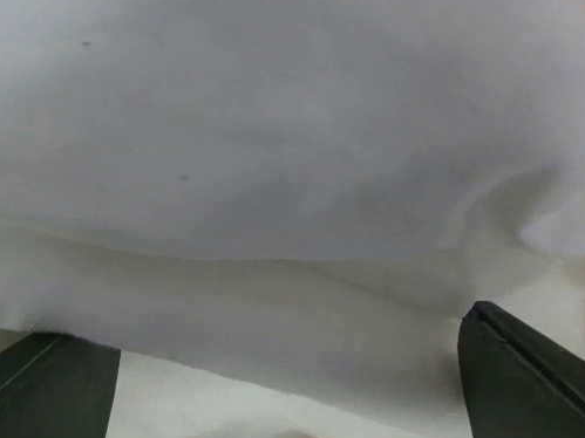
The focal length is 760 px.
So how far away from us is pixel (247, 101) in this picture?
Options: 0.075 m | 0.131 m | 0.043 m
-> 0.131 m
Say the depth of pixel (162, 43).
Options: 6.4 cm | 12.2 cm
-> 12.2 cm
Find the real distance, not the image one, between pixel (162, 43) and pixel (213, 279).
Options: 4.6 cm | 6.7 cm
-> 4.6 cm
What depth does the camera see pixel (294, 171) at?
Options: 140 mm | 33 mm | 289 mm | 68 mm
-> 140 mm
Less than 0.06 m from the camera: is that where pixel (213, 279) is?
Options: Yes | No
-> No
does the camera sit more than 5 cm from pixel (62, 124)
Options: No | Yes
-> Yes
